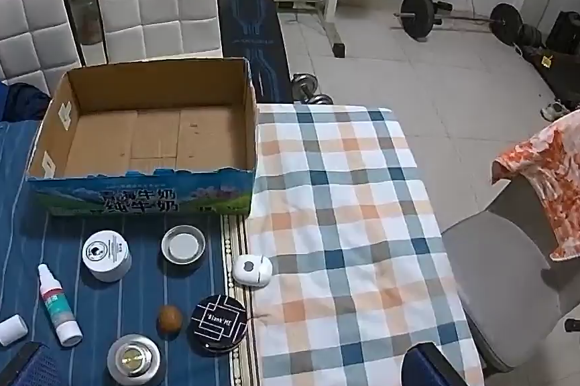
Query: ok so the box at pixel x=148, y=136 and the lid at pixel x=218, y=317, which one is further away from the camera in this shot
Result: The box sits farther back.
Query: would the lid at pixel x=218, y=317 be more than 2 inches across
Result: yep
